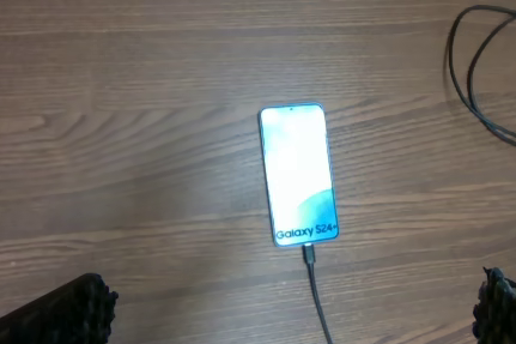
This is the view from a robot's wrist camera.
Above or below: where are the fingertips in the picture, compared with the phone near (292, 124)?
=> Below.
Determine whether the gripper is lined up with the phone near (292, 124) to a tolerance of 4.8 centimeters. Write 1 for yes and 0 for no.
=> 0
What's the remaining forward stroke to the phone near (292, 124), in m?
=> About 0.347 meters.
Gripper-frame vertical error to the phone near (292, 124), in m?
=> 0.091 meters down.
